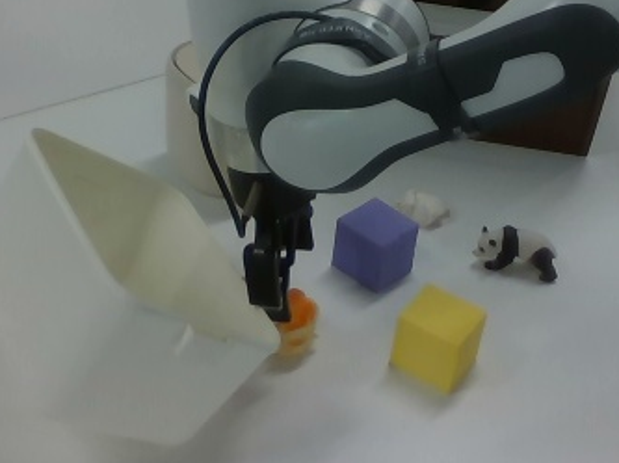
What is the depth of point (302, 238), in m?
1.064
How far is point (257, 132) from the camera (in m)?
0.762
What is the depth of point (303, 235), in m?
1.060
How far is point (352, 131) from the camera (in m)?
0.730
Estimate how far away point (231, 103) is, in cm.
86.4
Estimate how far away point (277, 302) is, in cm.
94.8
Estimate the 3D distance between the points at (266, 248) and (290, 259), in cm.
4.0
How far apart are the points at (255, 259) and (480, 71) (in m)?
0.313
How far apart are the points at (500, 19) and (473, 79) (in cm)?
4.0
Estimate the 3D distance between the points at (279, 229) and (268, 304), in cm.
6.4
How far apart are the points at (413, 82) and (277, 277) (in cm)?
29.2
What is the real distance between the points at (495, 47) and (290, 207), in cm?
30.3
